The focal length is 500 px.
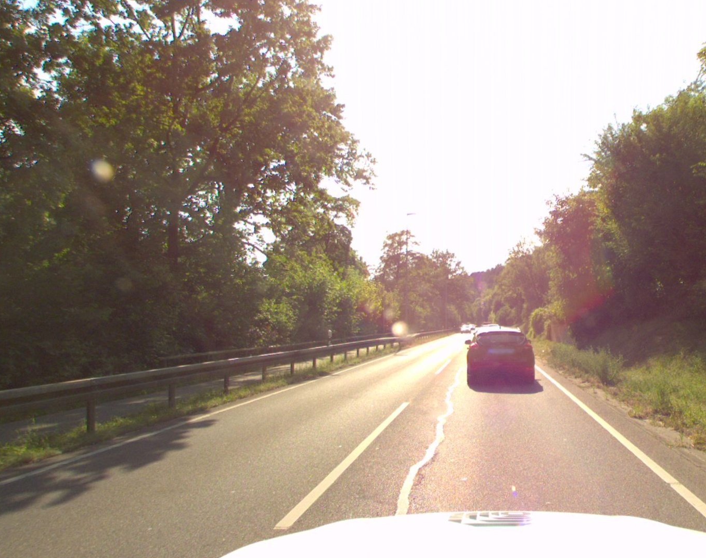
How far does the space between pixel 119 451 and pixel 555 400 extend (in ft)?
23.2

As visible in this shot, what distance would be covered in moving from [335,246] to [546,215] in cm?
2958

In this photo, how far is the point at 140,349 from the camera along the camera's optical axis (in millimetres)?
15144

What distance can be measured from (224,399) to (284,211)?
11.2m

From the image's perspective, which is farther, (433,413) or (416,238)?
(416,238)

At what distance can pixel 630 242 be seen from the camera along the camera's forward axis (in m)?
14.3

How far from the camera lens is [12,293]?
41.7 ft

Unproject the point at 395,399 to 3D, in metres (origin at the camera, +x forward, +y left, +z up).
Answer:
(10.26, -0.93, -2.43)

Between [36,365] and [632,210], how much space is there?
1456 cm

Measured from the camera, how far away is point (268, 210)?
17990 millimetres

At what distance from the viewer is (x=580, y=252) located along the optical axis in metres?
21.2

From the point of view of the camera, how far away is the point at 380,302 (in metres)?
45.2

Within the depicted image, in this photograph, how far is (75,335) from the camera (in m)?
13.3

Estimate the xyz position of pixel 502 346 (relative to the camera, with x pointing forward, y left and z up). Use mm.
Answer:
(11752, -3649, -1611)

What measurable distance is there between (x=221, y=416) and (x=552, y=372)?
9763mm

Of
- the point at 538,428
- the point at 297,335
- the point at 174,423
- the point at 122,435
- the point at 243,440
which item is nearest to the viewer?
the point at 538,428

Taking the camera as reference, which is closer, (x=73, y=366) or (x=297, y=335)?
(x=73, y=366)

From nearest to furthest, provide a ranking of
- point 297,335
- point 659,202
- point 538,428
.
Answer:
point 538,428 < point 659,202 < point 297,335

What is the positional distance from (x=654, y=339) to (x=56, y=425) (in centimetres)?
1510

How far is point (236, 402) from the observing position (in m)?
11.2

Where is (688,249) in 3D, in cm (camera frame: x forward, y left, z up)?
(1232, -926, 90)

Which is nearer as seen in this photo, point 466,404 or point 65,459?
point 65,459

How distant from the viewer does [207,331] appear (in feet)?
59.1
